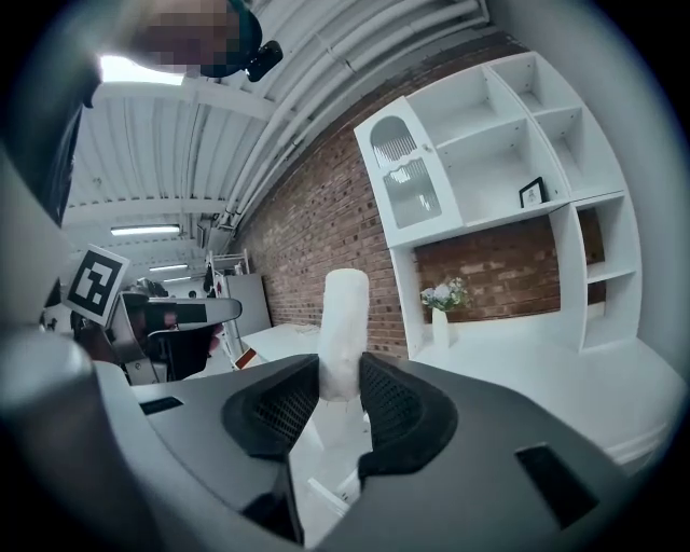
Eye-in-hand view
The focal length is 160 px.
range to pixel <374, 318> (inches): 42.9
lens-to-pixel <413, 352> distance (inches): 25.6
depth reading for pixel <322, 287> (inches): 55.2
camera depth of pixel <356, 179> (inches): 41.7
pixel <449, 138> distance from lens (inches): 22.8
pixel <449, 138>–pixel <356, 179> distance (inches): 25.3
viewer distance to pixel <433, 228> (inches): 20.3
